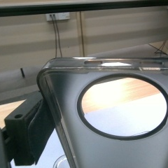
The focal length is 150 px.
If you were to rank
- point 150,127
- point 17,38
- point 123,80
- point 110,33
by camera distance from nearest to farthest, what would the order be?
1. point 150,127
2. point 123,80
3. point 17,38
4. point 110,33

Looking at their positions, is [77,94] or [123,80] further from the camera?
[123,80]

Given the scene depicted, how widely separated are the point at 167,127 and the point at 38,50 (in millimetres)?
1310

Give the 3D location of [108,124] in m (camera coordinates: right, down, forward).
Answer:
(0.041, 0.067, 0.245)

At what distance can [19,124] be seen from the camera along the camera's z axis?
0.066 metres

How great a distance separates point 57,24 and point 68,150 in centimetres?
124.7

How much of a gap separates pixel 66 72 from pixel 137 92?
0.294 m

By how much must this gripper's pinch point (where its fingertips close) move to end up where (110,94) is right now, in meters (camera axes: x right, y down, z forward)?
(0.033, 0.015, 0.220)

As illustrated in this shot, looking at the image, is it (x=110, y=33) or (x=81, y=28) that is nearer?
(x=81, y=28)

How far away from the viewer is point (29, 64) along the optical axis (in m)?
1.325

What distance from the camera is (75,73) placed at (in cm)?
6.5

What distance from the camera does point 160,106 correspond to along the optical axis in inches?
10.47

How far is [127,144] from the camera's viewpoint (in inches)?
3.34

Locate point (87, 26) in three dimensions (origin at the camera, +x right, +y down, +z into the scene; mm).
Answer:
(31, -499, 1321)

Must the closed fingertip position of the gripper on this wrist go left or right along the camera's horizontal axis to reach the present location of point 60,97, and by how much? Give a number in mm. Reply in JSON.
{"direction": "left", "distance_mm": 37}

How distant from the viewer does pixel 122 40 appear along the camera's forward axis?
1489 millimetres

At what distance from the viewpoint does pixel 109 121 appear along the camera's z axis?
0.250 meters

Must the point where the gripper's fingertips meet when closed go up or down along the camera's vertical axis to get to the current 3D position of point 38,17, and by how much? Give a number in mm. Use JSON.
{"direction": "up", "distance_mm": 495}

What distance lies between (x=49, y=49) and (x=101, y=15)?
1.749ft

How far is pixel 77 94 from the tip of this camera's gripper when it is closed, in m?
0.049

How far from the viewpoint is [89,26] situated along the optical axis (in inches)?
52.34

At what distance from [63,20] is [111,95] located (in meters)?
1.056

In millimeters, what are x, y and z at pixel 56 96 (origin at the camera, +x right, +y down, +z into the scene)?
(-13, 6, 74)

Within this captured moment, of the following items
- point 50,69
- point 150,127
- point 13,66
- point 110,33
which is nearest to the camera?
point 50,69

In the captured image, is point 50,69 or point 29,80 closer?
point 50,69

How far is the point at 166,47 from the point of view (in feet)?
5.774
